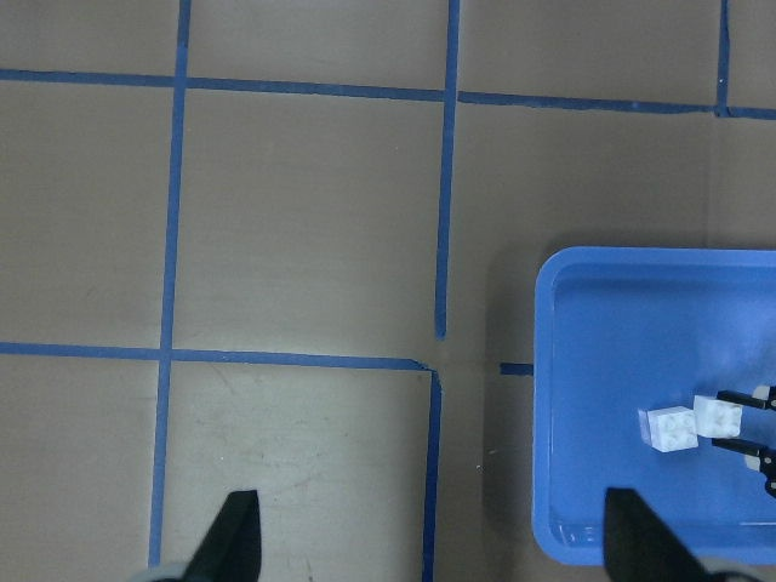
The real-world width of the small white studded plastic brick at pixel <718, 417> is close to 3.7 centimetres.
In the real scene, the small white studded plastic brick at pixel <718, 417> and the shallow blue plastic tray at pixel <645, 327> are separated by 9.5 centimetres, point to point.
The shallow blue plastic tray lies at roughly 50.2 centimetres from the camera.
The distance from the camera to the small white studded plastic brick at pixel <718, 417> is 48.0 centimetres.
